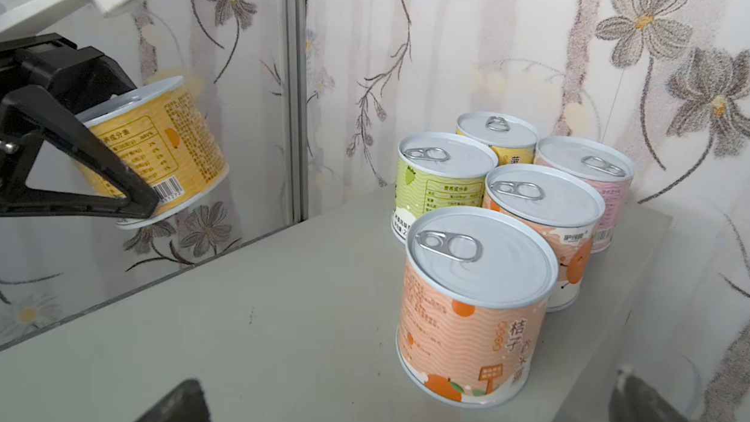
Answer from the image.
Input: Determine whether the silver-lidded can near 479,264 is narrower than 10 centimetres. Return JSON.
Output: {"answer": true}
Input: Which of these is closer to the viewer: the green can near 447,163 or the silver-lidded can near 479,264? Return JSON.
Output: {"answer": "silver-lidded can"}
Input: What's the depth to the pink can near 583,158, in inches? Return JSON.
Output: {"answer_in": 12.8}
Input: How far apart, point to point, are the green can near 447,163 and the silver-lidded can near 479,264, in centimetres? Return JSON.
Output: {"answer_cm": 10.6}
